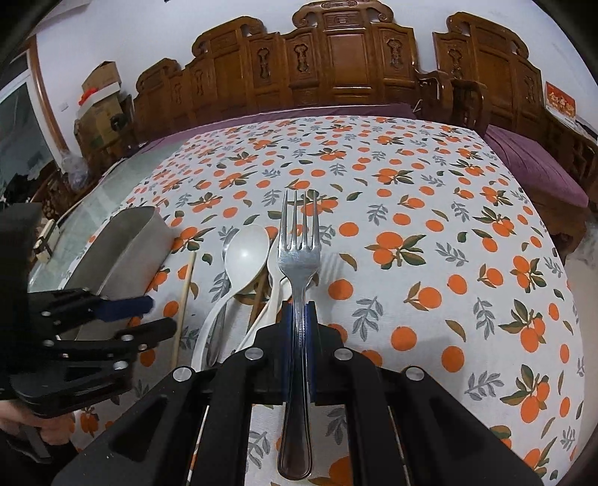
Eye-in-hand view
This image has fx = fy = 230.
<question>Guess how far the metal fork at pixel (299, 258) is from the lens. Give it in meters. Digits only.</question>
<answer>0.146</answer>
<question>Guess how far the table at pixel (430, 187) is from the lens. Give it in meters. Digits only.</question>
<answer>0.265</answer>
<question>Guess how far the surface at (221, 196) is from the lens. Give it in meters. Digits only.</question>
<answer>0.333</answer>
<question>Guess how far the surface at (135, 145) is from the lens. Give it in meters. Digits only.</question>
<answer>1.481</answer>
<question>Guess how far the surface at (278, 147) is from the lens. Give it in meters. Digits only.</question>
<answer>0.421</answer>
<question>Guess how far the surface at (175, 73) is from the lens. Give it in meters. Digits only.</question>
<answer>1.087</answer>
